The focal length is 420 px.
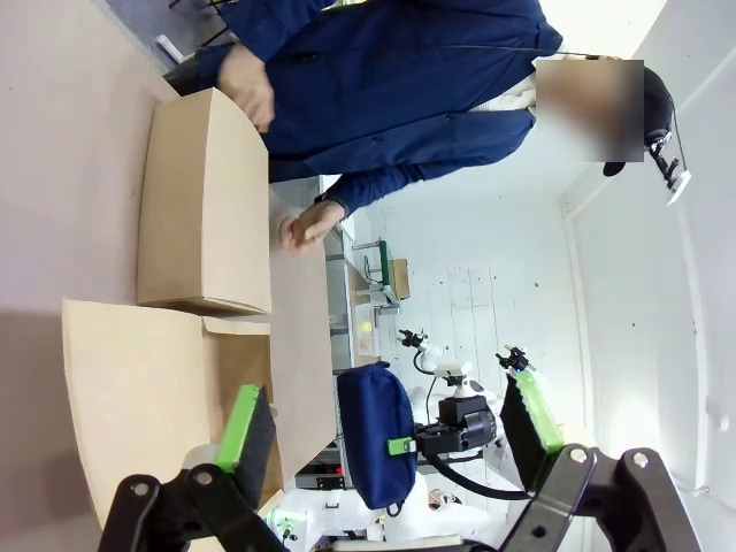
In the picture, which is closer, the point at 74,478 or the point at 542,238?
the point at 74,478

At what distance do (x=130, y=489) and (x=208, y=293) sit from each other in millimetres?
318

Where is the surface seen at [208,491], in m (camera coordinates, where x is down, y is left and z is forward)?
(0.049, 0.038, 0.085)

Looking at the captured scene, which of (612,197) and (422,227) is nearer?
(612,197)

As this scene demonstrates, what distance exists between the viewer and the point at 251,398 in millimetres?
124

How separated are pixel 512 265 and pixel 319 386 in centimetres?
298.0

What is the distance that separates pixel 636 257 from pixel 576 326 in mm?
1095

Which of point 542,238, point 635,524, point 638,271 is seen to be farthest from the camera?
point 542,238

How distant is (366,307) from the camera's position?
2334 millimetres

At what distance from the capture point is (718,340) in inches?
62.98

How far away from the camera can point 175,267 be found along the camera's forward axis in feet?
1.26

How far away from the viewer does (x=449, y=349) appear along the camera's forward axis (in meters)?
3.54

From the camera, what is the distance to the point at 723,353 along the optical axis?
154.8 centimetres

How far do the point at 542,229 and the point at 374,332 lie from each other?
2.14 m

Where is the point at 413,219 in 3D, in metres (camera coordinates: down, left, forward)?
(-0.591, -0.426, 3.860)

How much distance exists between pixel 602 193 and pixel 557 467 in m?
3.40

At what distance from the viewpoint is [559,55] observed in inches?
24.05

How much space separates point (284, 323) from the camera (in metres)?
0.84

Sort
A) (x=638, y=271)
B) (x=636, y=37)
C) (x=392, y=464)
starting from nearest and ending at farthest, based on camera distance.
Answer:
(x=392, y=464), (x=636, y=37), (x=638, y=271)

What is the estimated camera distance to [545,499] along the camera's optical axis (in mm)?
76

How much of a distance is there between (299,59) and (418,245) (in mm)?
3195

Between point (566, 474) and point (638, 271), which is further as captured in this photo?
point (638, 271)

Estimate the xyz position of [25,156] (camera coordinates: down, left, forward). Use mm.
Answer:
(-101, 277, 244)
